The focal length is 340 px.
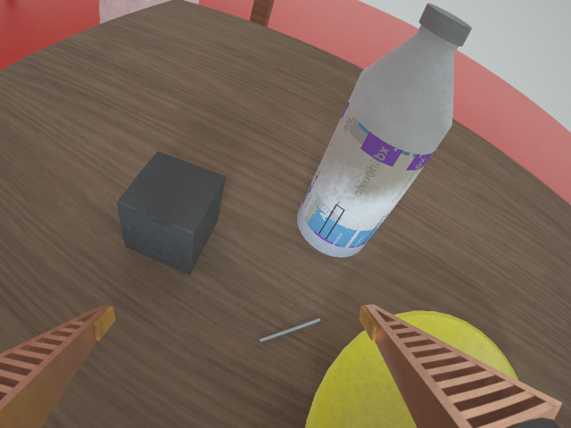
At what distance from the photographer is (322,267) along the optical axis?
27.8 centimetres

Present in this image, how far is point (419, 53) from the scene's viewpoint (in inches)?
6.71

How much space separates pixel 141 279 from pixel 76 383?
0.089 metres

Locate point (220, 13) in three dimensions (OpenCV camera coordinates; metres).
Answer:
(-0.123, -0.402, 0.591)

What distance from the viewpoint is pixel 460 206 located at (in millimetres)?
391

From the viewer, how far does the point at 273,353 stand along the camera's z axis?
221mm

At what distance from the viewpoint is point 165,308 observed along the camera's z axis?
0.220 meters

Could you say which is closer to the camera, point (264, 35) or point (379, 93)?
point (379, 93)

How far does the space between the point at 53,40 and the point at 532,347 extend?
2.379 metres

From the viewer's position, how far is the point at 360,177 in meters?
0.222

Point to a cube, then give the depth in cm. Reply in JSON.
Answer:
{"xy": [170, 210], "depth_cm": 20.4}

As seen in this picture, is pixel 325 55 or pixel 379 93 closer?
pixel 379 93

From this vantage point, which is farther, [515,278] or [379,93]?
[515,278]

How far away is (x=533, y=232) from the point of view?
16.36 inches

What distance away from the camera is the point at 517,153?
7.032ft

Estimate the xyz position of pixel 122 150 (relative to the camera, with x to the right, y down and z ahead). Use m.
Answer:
(-0.157, -0.062, 0.298)

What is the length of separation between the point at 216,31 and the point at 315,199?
0.425 meters

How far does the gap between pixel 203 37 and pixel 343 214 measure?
1.378ft

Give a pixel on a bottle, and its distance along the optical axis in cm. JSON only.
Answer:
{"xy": [384, 136], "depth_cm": 19.6}
